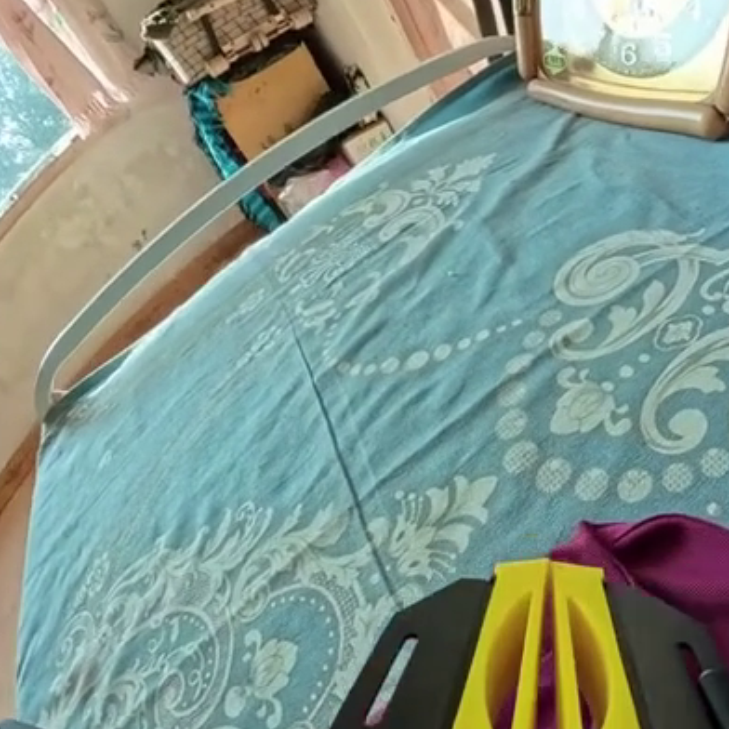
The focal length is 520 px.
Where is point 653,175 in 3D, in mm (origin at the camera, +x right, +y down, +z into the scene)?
(216, -173, 390)

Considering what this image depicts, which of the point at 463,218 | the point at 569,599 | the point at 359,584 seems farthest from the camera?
the point at 463,218

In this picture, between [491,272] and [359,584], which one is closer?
[359,584]

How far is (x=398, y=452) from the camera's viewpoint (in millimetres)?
306

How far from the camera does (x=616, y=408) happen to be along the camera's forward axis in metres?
0.243

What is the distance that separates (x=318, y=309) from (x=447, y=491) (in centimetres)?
27.6

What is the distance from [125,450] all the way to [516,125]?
55.6 centimetres

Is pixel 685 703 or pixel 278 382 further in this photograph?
pixel 278 382

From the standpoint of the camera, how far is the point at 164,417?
0.546 meters

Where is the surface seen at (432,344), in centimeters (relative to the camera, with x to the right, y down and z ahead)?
(4.6, -1.4, 36.6)

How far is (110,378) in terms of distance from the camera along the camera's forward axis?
2.516 feet

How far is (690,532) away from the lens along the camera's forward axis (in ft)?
0.538

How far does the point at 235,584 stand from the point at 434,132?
0.629 meters

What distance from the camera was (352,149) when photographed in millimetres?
2012

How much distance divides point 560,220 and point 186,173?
2.761 metres

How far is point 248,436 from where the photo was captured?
0.419 meters

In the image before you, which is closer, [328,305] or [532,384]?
[532,384]

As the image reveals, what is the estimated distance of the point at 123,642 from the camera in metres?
0.345

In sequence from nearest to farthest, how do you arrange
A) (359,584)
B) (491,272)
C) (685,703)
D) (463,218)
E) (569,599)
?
1. (685,703)
2. (569,599)
3. (359,584)
4. (491,272)
5. (463,218)

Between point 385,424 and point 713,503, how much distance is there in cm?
20.1

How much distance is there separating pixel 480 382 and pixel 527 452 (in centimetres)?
6.7

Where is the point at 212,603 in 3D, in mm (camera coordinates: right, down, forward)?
(-105, 141, 313)

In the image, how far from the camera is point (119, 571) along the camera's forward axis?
1.341 ft
